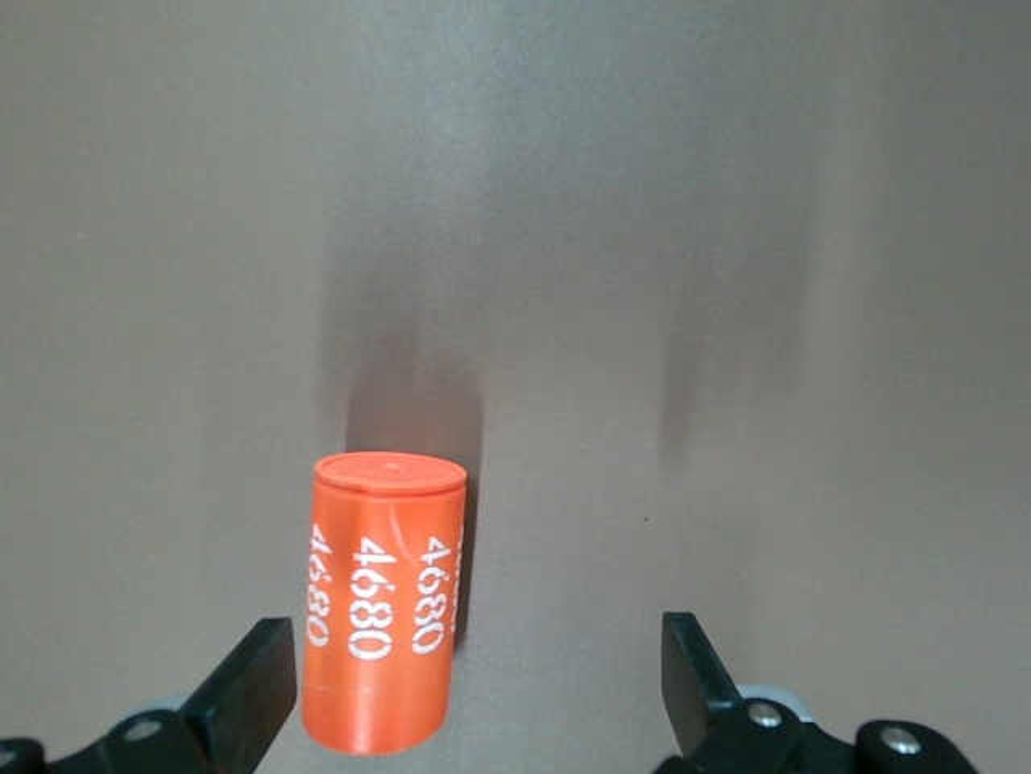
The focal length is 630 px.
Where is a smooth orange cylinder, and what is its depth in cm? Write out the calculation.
Position in the image: (389, 508)
Opposite edges: (307, 598), (456, 609)
Size in pixels = √((456 - 307)² + (609 - 598)²) = 149 px
Real size ≈ 4.2 cm
Depth = focal length · real size / size in pixels = 630 · 4.2 / 149 = 17.8 cm
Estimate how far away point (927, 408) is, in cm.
20.8
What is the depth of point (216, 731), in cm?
11.2
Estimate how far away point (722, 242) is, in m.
0.203
